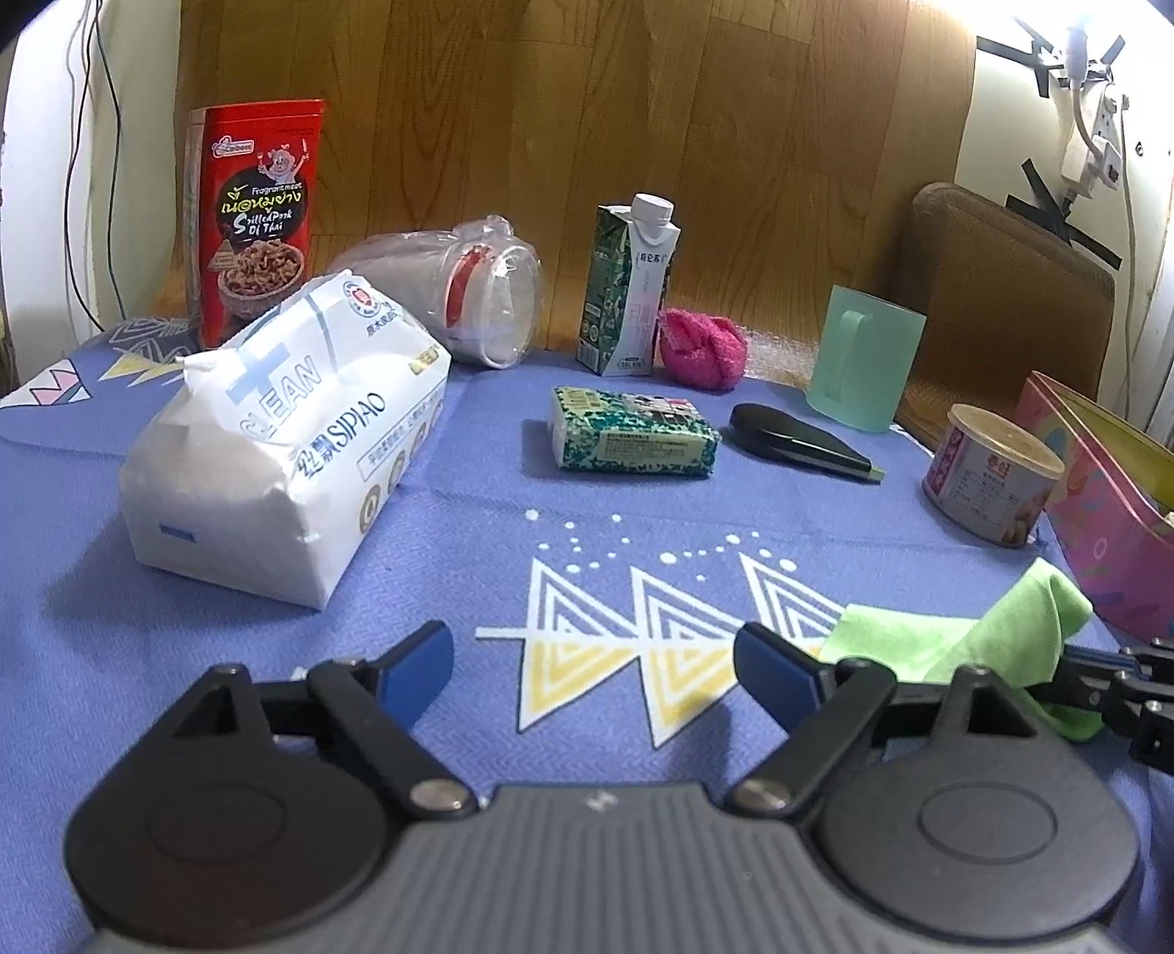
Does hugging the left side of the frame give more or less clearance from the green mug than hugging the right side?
More.
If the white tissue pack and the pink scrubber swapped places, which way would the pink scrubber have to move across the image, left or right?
Left.
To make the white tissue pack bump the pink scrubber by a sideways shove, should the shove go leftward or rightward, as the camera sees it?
Rightward.
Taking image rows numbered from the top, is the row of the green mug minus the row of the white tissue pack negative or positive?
Negative.
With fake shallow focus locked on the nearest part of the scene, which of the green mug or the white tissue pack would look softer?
The green mug.
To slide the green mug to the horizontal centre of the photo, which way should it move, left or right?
Left.
